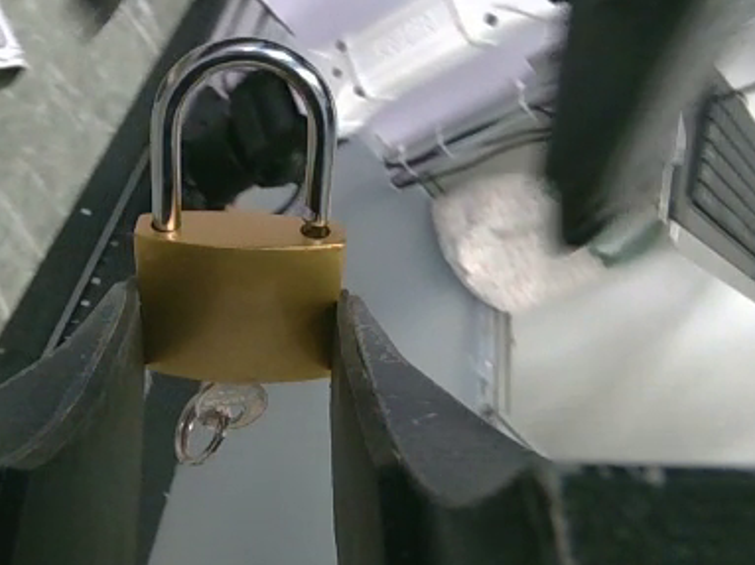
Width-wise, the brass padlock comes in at 30 millimeters.
